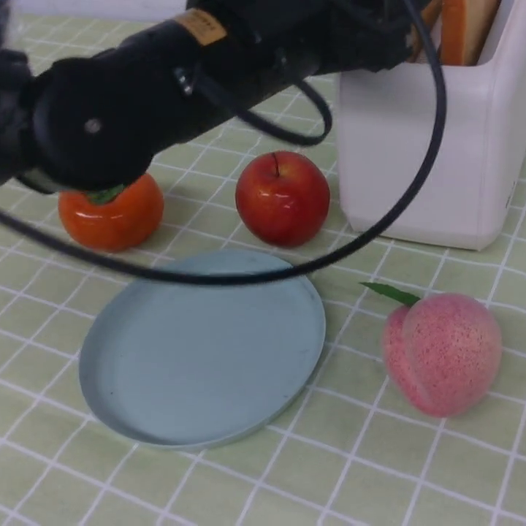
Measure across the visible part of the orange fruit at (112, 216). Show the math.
Real span ≈ 8.7 cm
Opposite edges: (64, 227), (164, 206)
Apparent span = sqrt((164 - 64)^2 + (227 - 206)^2) = 102 px
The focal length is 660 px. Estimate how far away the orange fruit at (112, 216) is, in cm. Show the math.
Distance = focal length * real span / apparent span = 660 * 8.7 / 102 = 56.3 cm
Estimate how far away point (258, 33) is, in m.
0.357
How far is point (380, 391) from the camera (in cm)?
46.8
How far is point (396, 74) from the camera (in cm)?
44.6
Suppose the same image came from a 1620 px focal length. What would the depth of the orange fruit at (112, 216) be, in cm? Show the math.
Distance = focal length * real span / apparent span = 1620 * 8.7 / 102 = 138.2 cm
